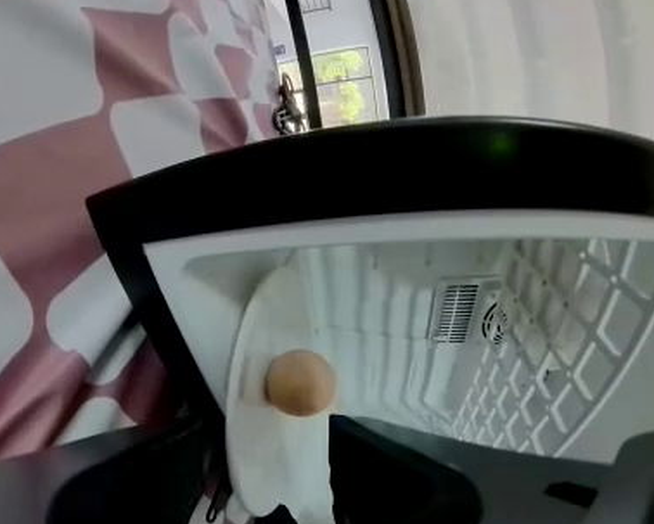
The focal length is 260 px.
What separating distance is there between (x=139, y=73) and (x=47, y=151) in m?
0.086

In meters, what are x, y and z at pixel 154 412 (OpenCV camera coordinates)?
(-0.094, 0.084, 0.111)

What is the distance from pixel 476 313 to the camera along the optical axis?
30.9cm

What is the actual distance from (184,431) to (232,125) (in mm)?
266

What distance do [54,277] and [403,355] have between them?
373mm

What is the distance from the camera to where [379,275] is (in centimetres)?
30.1

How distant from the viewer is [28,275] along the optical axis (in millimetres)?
58

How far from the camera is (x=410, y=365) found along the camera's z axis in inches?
13.94

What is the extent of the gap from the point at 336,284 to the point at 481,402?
22.1cm

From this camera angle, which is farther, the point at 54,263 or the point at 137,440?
the point at 54,263

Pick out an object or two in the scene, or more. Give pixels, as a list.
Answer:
- egg [301, 383]
- plate [269, 428]

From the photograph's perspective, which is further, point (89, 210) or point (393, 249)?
point (393, 249)

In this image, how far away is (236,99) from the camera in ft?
0.779

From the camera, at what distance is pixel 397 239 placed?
6.7 centimetres

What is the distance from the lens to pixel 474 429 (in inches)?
10.67

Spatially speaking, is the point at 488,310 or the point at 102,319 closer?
the point at 102,319

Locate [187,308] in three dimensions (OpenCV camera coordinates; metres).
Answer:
(-0.052, 0.017, 0.088)

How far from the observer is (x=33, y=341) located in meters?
0.056
